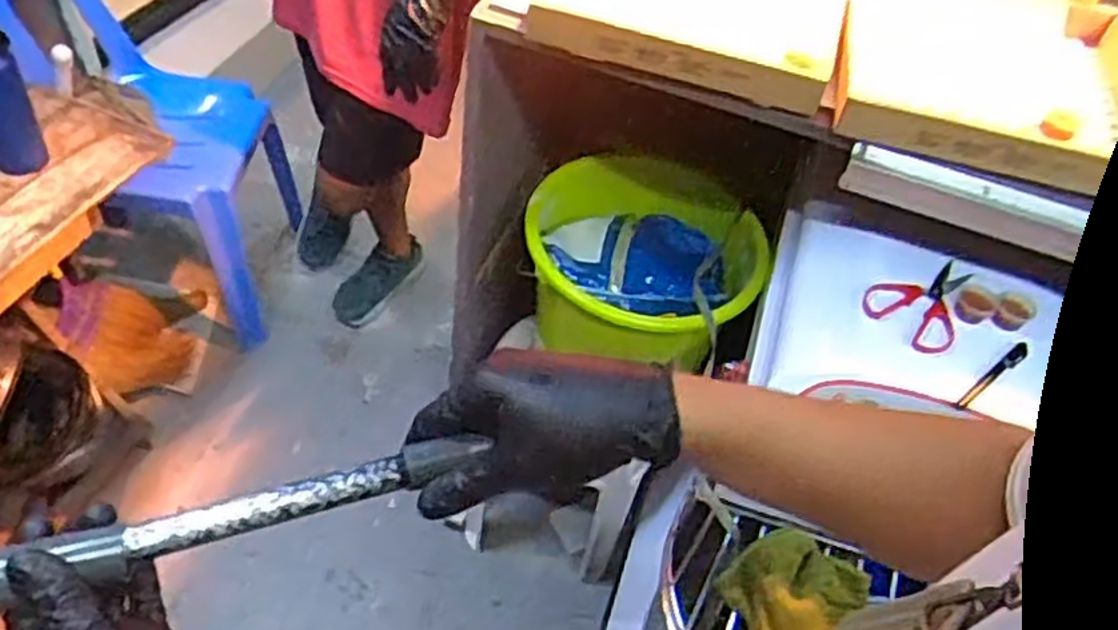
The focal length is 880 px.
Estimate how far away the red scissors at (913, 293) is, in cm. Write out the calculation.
Opposite edges: (861, 308), (972, 274)
True size across the view ≈ 12.9 cm
Size in pixels = √((972 - 861)² + (308 - 274)²) = 116 px
Depth = focal length × true size / size in pixels = 880 × 12.9 / 116 = 97.9 cm
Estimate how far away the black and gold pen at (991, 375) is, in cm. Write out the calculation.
Opposite edges: (960, 409), (1027, 344)
True size across the view ≈ 9.8 cm
Size in pixels = √((1027 - 960)² + (409 - 344)²) = 93 px
Depth = focal length × true size / size in pixels = 880 × 9.8 / 93 = 92.7 cm
